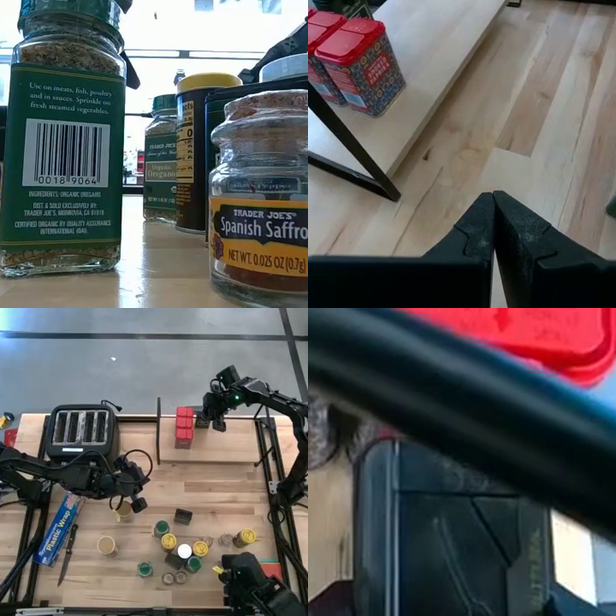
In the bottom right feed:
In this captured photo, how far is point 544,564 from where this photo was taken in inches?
3.78

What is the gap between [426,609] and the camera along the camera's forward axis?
9.0 cm

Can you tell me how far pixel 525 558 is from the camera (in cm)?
9.5

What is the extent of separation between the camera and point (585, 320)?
0.372 ft

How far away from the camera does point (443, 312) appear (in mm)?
107

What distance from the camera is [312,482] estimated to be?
0.571 ft
